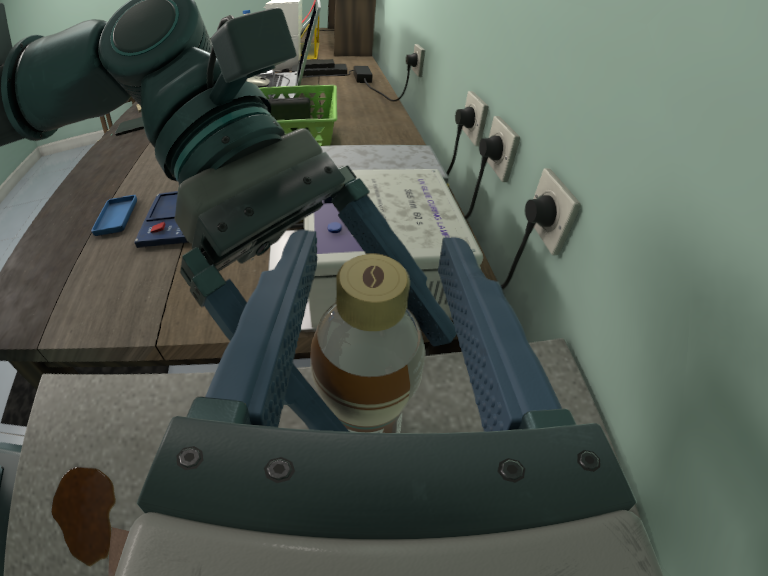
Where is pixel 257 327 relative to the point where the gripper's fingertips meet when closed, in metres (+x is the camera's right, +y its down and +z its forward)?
(-0.032, 0.027, -0.067)

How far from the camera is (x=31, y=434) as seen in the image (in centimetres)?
24.0

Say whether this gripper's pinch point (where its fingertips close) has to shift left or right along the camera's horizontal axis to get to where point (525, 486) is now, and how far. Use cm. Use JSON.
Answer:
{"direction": "right", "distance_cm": 2.5}

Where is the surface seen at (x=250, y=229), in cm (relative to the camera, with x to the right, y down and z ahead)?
(-6.1, -2.7, 16.8)

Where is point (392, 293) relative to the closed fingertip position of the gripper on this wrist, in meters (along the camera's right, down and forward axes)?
(0.006, 0.018, -0.011)

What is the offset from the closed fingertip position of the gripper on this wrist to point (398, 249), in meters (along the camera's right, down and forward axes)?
(0.011, -0.006, 0.055)

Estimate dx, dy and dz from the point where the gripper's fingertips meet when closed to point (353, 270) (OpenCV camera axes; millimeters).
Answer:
(-11, 9, -3)

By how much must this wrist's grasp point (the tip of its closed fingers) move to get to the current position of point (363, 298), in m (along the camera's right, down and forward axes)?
(-0.006, 0.020, -0.014)

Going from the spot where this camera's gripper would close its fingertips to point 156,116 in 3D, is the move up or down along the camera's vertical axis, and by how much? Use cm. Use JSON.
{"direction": "up", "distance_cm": 7.1}

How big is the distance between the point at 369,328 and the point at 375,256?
0.032 m

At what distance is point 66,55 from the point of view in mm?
142

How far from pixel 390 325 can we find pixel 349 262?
32 millimetres

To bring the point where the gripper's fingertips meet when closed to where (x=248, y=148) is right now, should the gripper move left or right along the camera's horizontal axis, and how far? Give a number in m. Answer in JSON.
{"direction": "left", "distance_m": 0.062}

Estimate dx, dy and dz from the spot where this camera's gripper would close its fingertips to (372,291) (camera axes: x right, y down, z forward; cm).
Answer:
(-0.2, 1.7, -1.1)

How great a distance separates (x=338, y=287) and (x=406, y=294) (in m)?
0.028

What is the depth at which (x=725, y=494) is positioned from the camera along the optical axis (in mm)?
166

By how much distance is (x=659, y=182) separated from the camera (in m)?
0.235

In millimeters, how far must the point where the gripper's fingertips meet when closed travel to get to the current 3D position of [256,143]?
79

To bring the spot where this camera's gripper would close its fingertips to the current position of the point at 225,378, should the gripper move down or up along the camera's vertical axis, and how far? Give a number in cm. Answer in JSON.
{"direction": "down", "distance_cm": 3.7}

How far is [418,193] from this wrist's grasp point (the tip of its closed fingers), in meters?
0.283
